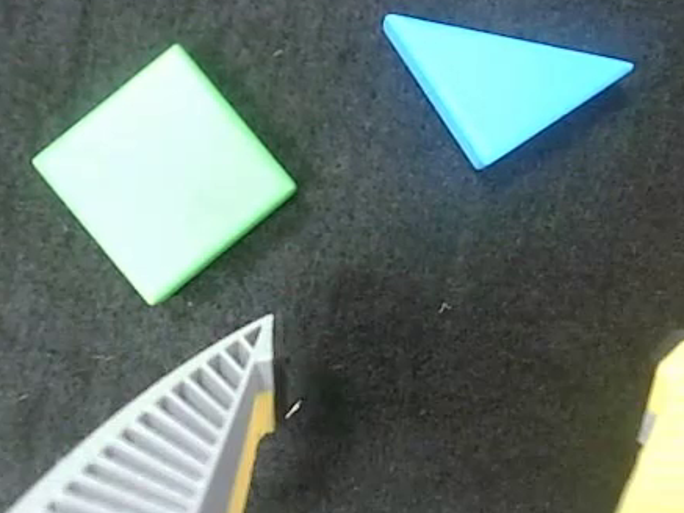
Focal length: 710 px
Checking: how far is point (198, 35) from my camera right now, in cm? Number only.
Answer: 14.0
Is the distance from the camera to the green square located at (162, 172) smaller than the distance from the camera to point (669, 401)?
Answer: No
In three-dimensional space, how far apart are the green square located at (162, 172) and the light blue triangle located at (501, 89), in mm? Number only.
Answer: 65
